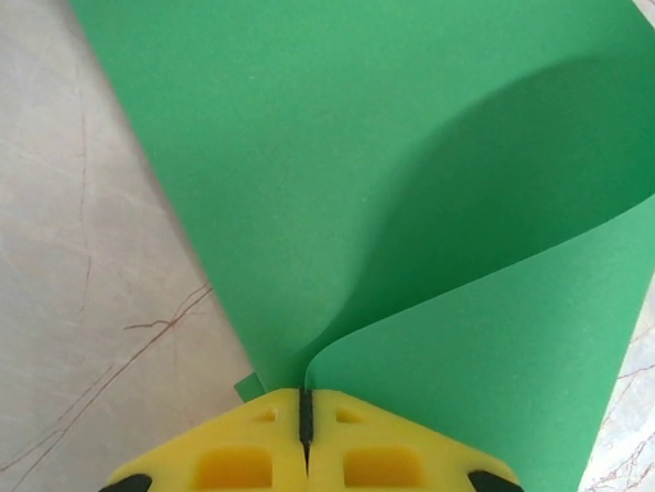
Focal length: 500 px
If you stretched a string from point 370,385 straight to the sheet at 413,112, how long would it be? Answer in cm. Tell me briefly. Estimated: 5 cm.
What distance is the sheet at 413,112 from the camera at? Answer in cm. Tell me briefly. The sheet at 413,112 sits about 9 cm away.
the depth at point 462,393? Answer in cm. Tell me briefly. 10 cm.
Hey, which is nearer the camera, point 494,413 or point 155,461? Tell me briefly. The closer one is point 155,461.
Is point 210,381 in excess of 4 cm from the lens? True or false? True.
